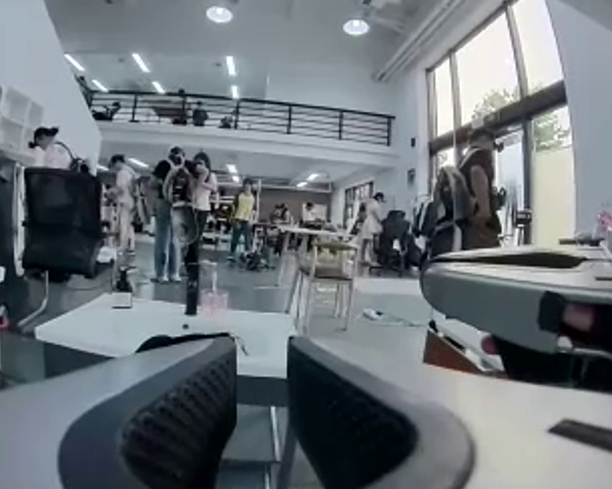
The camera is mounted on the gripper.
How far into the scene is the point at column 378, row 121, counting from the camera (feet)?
Around 21.0 feet.
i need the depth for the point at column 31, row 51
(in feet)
Around 7.1 feet.
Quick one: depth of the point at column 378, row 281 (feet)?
Around 14.9 feet.
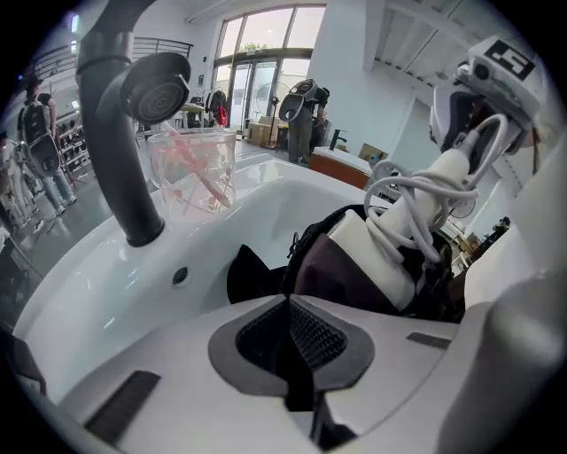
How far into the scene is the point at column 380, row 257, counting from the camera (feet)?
Around 0.3 feet.
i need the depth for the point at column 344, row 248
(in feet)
Around 0.4 feet.
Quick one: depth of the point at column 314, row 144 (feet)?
Around 7.6 feet.
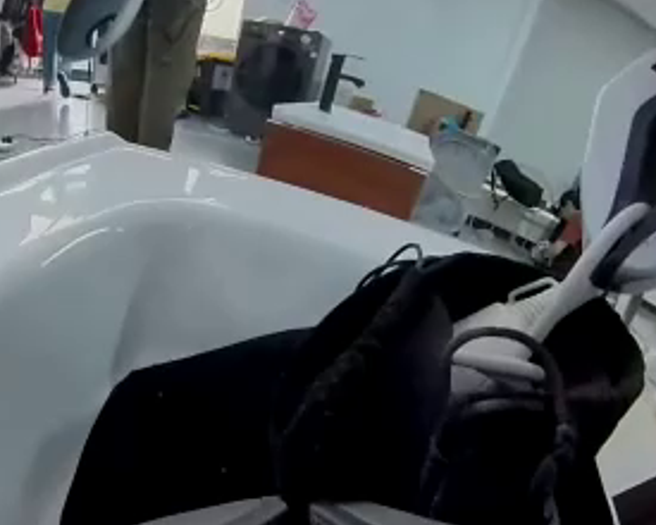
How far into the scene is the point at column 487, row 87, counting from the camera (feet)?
Around 9.4 feet.
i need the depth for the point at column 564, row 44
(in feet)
Around 8.6 feet.
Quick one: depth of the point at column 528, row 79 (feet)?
Around 9.1 feet.
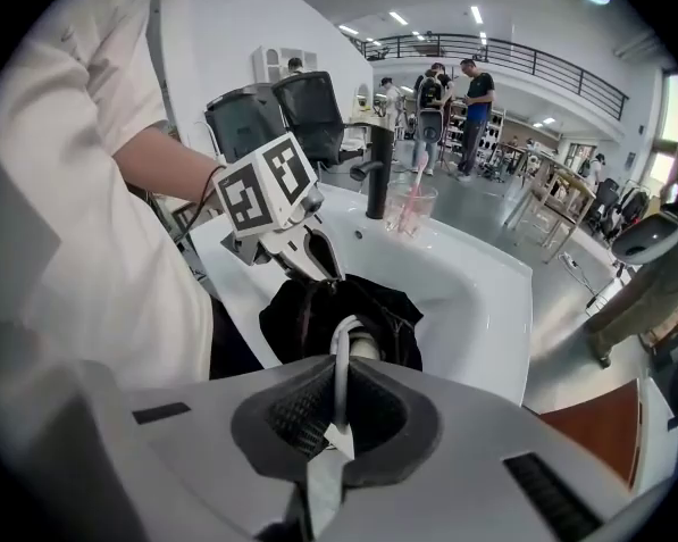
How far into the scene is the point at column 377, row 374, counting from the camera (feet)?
Around 0.3 feet.
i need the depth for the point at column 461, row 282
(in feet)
Around 0.8 feet.
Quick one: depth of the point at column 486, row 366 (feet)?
Around 0.5 feet.
